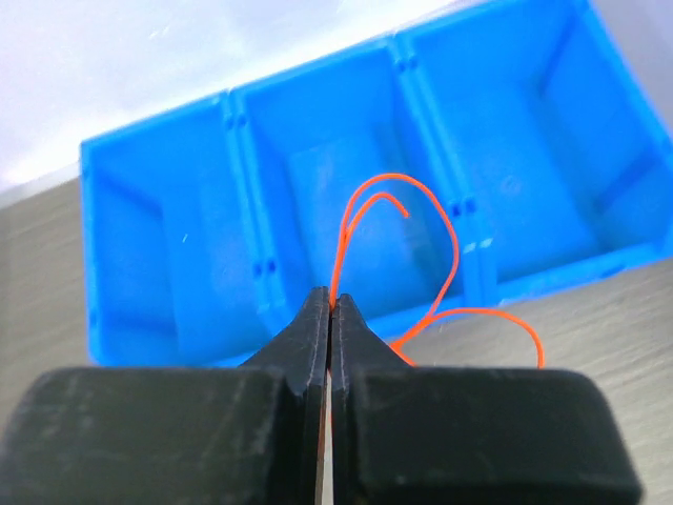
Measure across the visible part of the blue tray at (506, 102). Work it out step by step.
True span ≈ 44.8 cm
Edge pixels: (86, 268), (650, 111)
Span in the image = √((650 − 86)² + (268 − 111)²) = 585 px
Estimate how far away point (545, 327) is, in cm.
36.4
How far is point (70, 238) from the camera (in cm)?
48.5
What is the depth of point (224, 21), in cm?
43.0
